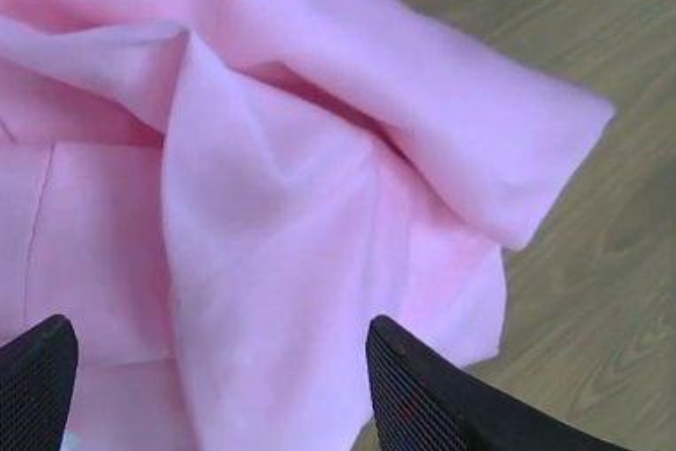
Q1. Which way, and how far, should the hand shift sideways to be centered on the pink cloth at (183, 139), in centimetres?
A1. 0.8 cm to the left, more or less.

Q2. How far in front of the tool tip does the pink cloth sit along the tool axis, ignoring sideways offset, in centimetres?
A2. Roughly 3.8 cm ahead of the tips.

